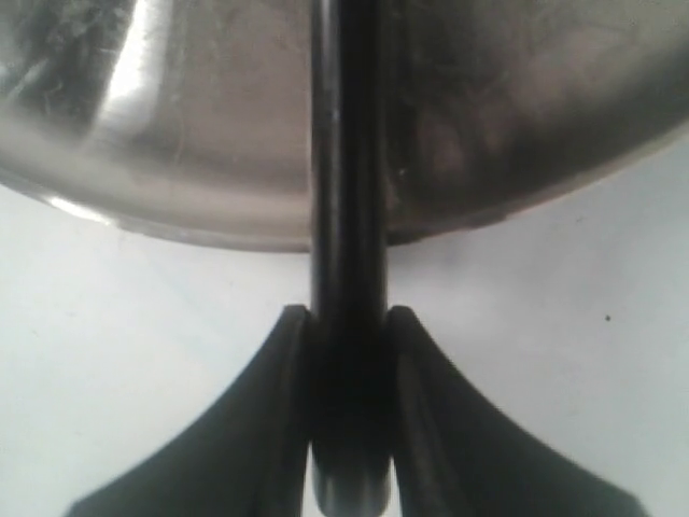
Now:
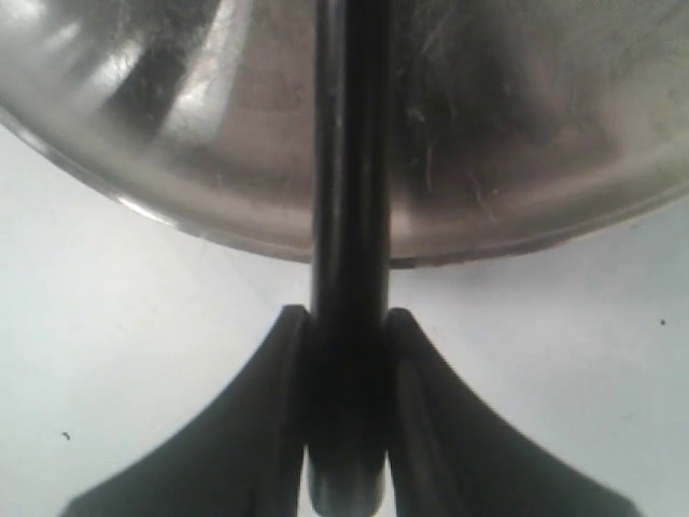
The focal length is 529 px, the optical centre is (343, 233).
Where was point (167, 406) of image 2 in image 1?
[94, 410]
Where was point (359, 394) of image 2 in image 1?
moved
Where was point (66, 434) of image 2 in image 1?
out of view
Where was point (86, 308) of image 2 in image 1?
out of view
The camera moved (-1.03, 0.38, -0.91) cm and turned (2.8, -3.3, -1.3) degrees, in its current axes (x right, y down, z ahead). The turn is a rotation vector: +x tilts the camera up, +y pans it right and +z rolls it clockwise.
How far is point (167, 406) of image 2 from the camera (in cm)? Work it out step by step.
In image 1: (94, 410)
Lens distortion: small
With the camera's turn undone = (94, 410) rotated by (-2.8, 3.3, 1.3) degrees = (122, 429)
Shift in x = 122 - 167 = -45 px
Pixels from centre = 122 - 343 = -221 px
Depth = (focal length · move right - pixels from centre · move ahead) / shift = (529 · (-1.03) - (-221) · (-0.91)) / (-45) = (-544.87 - 201.11) / (-45) = -745.98 / (-45) = 16.6 cm
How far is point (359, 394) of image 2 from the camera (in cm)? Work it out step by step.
In image 1: it moved, so can't triangulate
Depth by eye ≈ 10.9 cm
